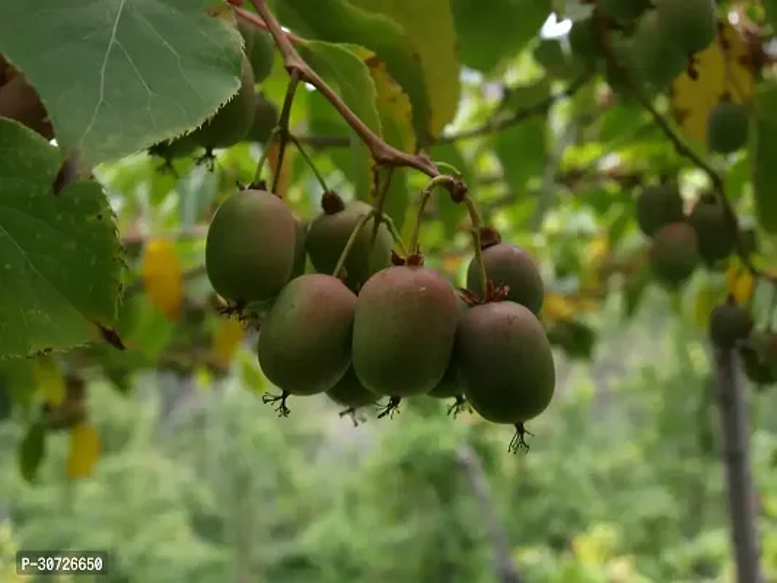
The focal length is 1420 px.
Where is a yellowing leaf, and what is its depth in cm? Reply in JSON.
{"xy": [713, 82], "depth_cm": 47.7}
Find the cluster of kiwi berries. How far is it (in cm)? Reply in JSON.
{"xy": [381, 312], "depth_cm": 31.5}
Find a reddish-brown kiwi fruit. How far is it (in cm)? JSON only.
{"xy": [404, 331], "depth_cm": 31.2}
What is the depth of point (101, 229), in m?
0.312
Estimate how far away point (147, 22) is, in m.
0.299
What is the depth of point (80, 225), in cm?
31.2
